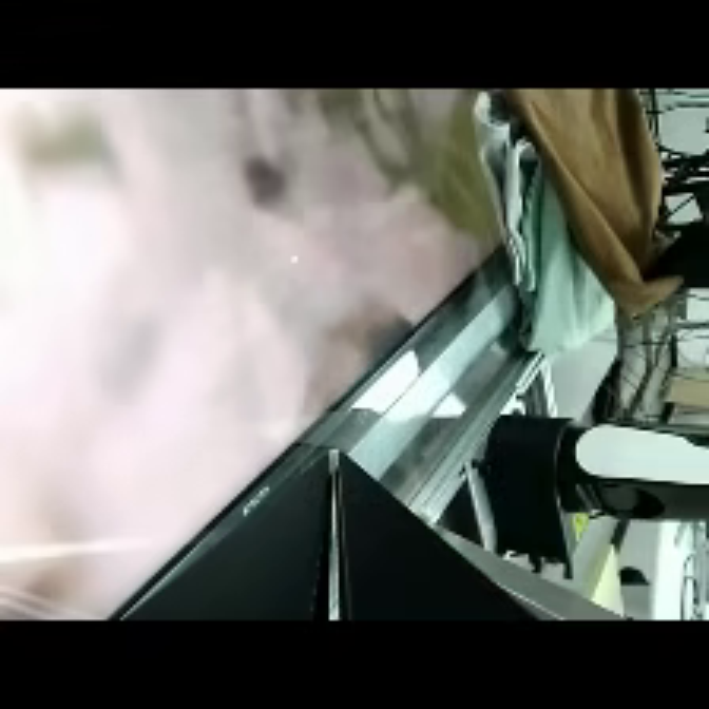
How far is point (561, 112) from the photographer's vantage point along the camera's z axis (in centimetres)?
78.2

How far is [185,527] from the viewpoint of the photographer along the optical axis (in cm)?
44.6

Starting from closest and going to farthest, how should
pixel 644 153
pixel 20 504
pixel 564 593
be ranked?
1. pixel 20 504
2. pixel 564 593
3. pixel 644 153

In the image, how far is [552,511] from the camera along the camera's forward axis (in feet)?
2.343

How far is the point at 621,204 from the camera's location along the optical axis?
764 millimetres

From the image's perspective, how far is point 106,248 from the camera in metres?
0.390

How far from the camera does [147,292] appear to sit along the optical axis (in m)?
0.413

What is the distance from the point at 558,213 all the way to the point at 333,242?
352 millimetres

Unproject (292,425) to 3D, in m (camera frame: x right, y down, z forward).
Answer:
(-0.026, 0.041, 0.529)

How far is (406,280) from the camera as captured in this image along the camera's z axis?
0.653m

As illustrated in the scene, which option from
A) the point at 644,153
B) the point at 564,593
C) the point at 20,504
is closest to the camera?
the point at 20,504

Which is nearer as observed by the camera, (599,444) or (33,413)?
(33,413)

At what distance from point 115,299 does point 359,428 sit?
256 mm

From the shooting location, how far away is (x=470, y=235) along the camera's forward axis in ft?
2.480

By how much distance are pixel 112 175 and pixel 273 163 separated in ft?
0.444

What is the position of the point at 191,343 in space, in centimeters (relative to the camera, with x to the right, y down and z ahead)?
(-8.1, -1.4, 44.2)

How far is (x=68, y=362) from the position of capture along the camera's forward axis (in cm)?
37.4

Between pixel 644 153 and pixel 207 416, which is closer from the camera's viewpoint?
pixel 207 416

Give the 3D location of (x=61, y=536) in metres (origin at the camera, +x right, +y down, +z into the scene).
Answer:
(-0.133, 0.084, 0.376)

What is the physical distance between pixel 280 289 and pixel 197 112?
126 mm

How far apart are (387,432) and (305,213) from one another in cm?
20.2

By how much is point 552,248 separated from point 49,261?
60.2 cm

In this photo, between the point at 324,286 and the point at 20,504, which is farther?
the point at 324,286
